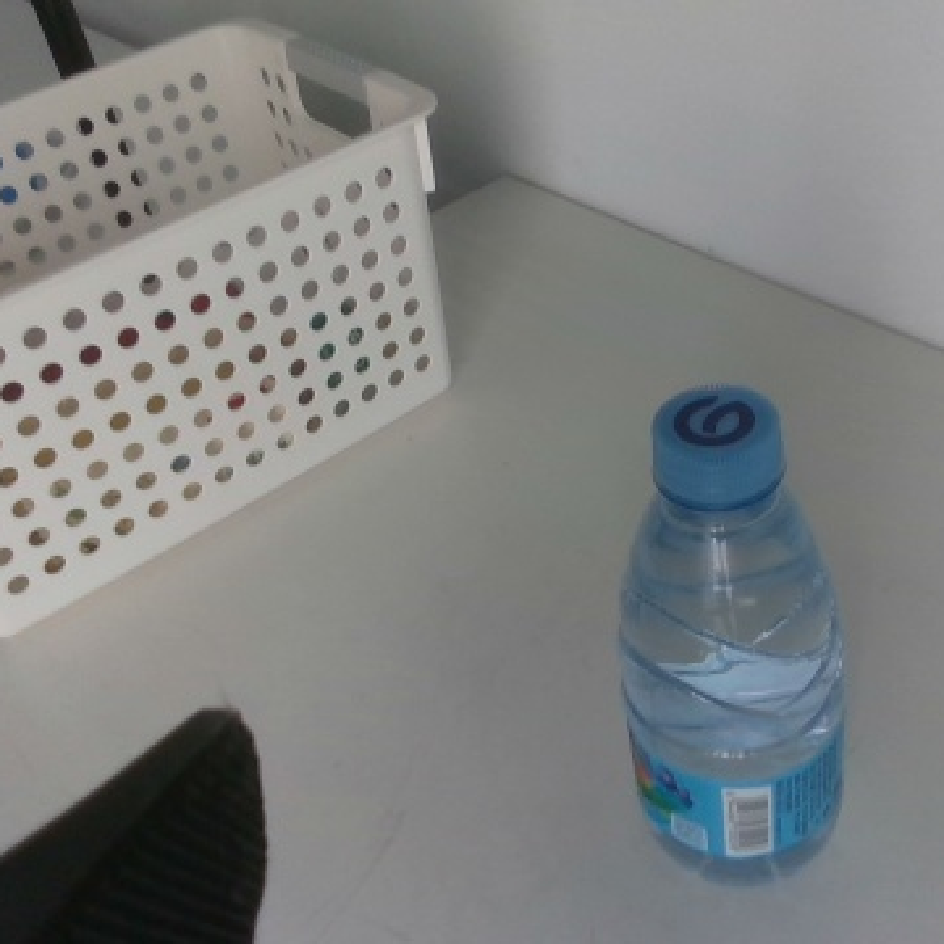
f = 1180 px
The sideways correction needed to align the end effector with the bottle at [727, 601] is 3.2 centimeters right.
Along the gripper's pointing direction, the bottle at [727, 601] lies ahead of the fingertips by 15.1 centimeters.
